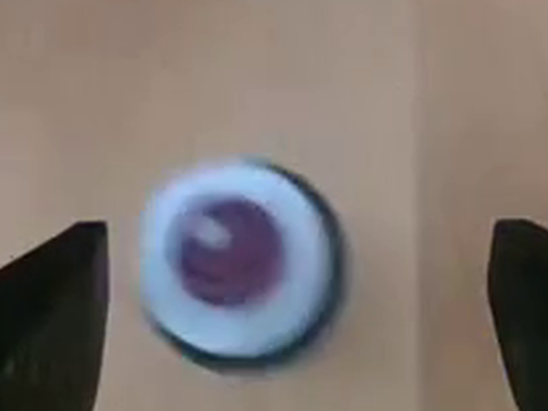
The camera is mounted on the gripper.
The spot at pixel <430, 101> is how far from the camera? 22.5 cm
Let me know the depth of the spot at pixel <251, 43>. 23.1 cm
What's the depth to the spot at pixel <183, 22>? 23.3 cm
